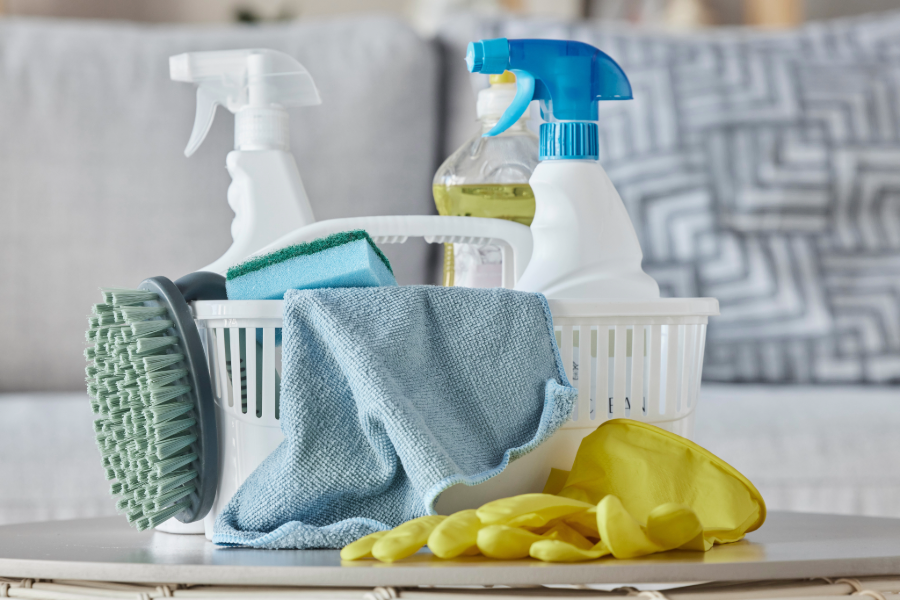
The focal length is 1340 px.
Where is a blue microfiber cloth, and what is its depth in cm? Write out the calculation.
Pixel: (396, 409)
Edges: (213, 535), (549, 313)
Span in the image = sqrt((549 - 213)^2 + (535 - 313)^2) = 403 px
Physical span ≈ 23.3 cm
Depth = focal length * physical span / span in the image = 1340 * 23.3 / 403 = 77.5 cm
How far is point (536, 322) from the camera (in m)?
0.801
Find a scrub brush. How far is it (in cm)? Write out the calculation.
Pixel: (155, 398)
Edges: (147, 280), (161, 522)
Span in the image = sqrt((161 - 147)^2 + (522 - 280)^2) = 242 px
Physical span ≈ 14.8 cm
Depth = focal length * physical span / span in the image = 1340 * 14.8 / 242 = 82.0 cm
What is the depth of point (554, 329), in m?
0.826
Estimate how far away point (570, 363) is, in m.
0.828
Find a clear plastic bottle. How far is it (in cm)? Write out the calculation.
Pixel: (486, 185)
Edges: (466, 285), (510, 73)
Span in the image = sqrt((510 - 466)^2 + (285 - 73)^2) = 217 px
Physical span ≈ 16.1 cm
Depth = focal length * physical span / span in the image = 1340 * 16.1 / 217 = 99.4 cm
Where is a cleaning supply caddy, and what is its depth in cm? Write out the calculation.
Pixel: (544, 259)
Edges: (236, 235), (716, 303)
Span in the image = sqrt((716 - 236)^2 + (303 - 235)^2) = 485 px
Physical span ≈ 30.9 cm
Depth = focal length * physical span / span in the image = 1340 * 30.9 / 485 = 85.4 cm
